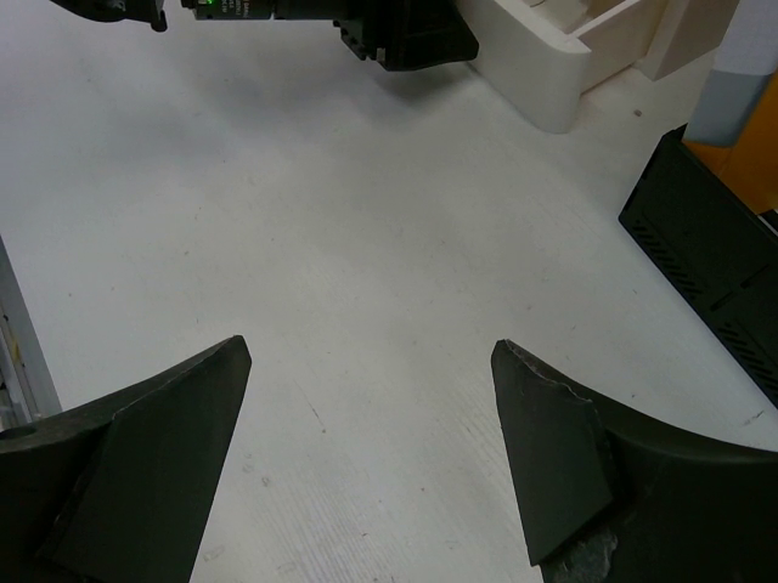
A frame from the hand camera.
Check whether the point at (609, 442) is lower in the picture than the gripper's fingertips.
Yes.
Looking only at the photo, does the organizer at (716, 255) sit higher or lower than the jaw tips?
Higher.
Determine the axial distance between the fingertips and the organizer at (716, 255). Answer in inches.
4.0in.
